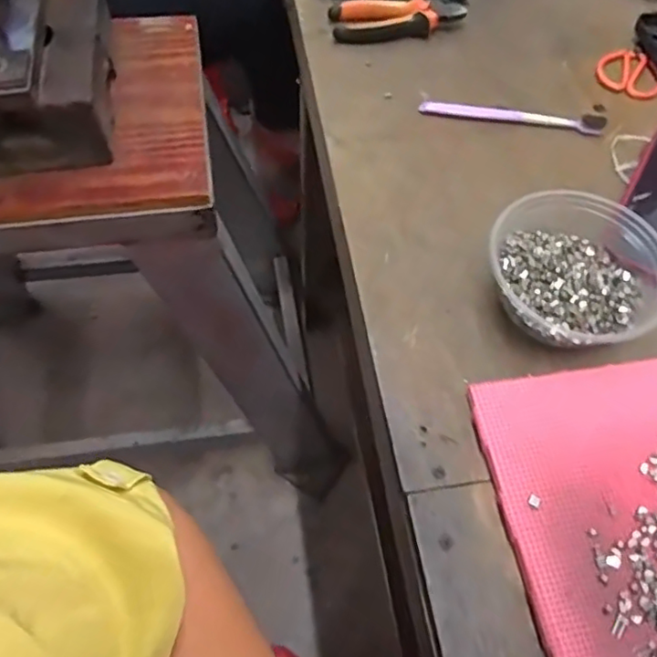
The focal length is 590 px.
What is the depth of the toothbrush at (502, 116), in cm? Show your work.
Opposite edges: (418, 110), (605, 126)
Physical size parallel to the image plane ≈ 19.1 cm
Size in the image = √((605 - 418)² + (126 - 110)²) = 188 px
Depth = focal length · physical size / size in the image = 590 · 19.1 / 188 = 59.9 cm
